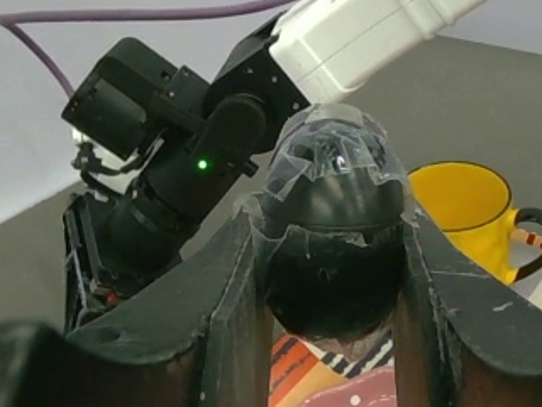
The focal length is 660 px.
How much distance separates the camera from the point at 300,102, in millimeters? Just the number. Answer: 400
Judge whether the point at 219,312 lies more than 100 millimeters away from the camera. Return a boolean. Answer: False
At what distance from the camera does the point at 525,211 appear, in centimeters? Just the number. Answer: 54.4
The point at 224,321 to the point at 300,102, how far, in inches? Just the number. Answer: 12.9
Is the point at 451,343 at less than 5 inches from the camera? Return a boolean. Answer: True
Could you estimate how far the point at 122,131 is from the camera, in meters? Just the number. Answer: 0.433
